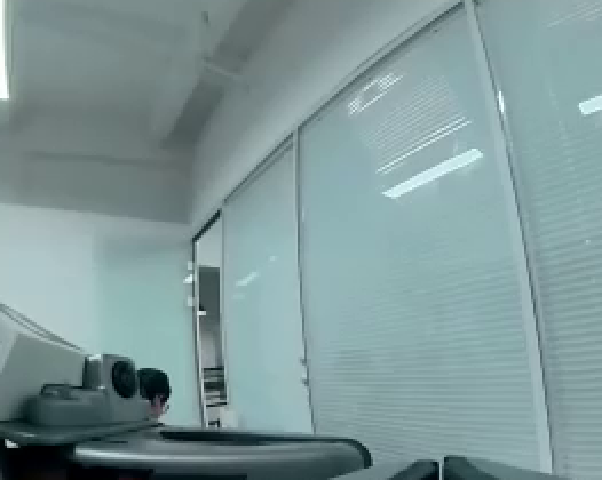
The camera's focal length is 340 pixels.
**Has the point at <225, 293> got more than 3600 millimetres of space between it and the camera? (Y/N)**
N.

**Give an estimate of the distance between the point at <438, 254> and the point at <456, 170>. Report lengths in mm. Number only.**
273

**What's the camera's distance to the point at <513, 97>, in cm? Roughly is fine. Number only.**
85

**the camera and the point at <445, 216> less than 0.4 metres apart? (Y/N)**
N.

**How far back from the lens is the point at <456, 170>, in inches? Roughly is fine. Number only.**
39

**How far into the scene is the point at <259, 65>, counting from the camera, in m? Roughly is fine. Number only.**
2.63

